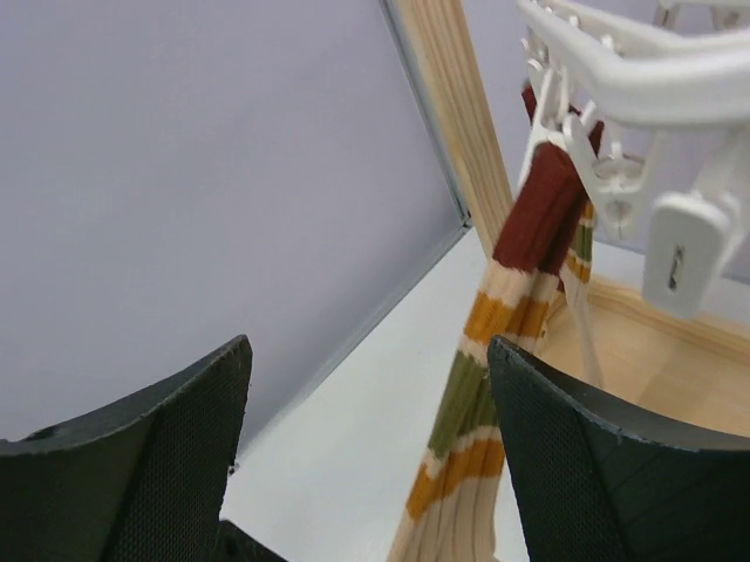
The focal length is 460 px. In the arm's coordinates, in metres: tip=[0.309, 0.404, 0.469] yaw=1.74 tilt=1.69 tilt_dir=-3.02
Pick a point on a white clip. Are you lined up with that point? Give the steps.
White clip: at (699, 228)
Where the gripper would land, going straight down: (434, 445)
Offset right in the picture: about 0.093 m
Offset up in the picture: about -0.008 m (as if seen from straight overhead; perspective puts the point's pixel above the landing spot)
Picture right, in the arm's axes = (cos(yaw), sin(yaw)) = (cos(1.74), sin(1.74)) = (-0.168, 0.986)
Picture up, in the arm's axes = (-sin(yaw), cos(yaw)) = (-0.986, -0.168)
Move = offset right * picture right + offset up * picture up = 0.093 * (-0.168, 0.986) + (-0.008) * (-0.986, -0.168) = (-0.008, 0.093) m
Target = tip + move = (0.309, 0.404) + (-0.008, 0.093) = (0.301, 0.497) m
Length of the move = sqrt((-0.008)^2 + 0.093^2) = 0.093 m
Lined up (within 0.02 m)? 0.093 >= 0.02, so no
